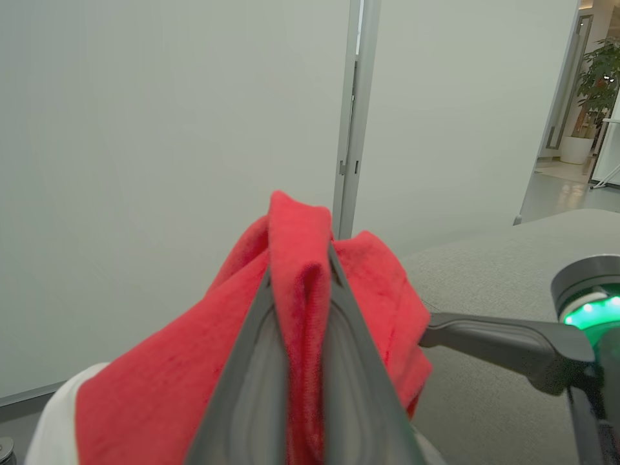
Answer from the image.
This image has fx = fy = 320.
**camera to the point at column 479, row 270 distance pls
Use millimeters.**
Close to 592 mm.

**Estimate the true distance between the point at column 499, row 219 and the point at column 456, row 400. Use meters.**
I'd say 1.076 m.

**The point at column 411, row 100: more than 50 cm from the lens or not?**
yes

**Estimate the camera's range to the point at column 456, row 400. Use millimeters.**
About 472 mm from the camera.

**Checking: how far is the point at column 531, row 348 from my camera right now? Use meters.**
That's 0.119 m.

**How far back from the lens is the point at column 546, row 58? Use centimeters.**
Maybe 111.5 cm.

